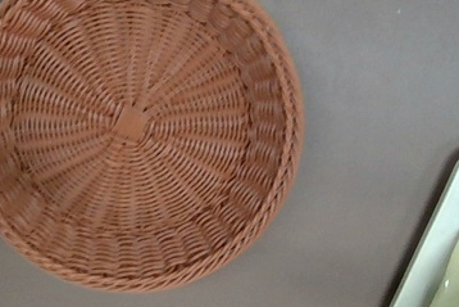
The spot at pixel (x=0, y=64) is 37 millimeters above the work surface.
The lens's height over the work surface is 465 millimeters.
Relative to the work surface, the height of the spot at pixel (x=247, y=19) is 60 millimeters.
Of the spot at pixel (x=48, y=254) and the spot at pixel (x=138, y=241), the spot at pixel (x=138, y=241) is lower.
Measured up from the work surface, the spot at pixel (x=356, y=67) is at 0 millimeters.
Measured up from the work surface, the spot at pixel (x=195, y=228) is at 19 millimeters.
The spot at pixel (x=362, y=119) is 0 millimeters above the work surface.
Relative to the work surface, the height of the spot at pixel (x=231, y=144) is 15 millimeters.
